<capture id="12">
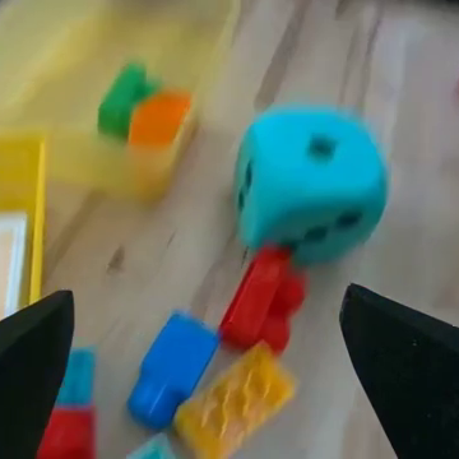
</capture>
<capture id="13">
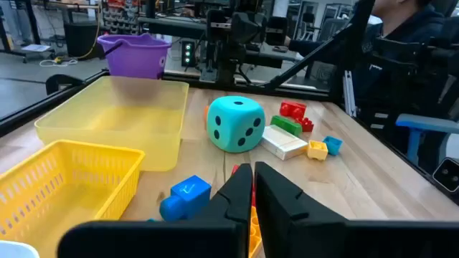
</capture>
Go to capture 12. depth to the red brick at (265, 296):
25.2 centimetres
